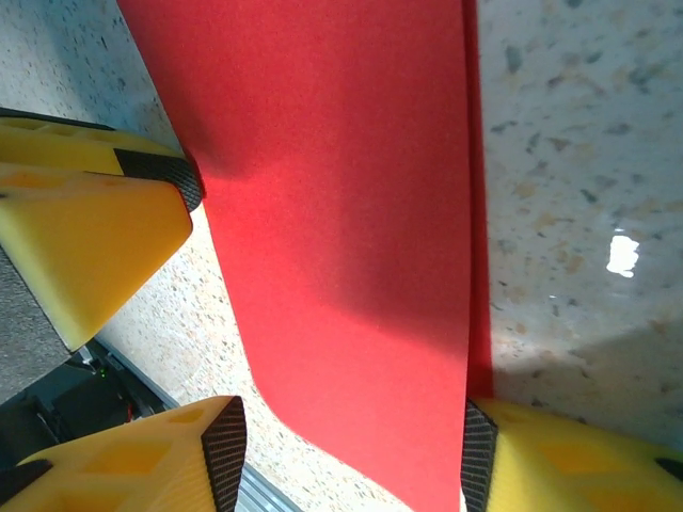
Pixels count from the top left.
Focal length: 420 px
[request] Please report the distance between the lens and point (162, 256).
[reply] Roughly 10.2 centimeters
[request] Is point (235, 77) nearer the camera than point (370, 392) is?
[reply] Yes
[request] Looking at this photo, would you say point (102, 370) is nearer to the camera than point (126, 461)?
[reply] No
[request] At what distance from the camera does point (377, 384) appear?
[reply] Roughly 11.0 centimeters
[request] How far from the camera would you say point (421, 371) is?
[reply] Roughly 9.5 centimeters
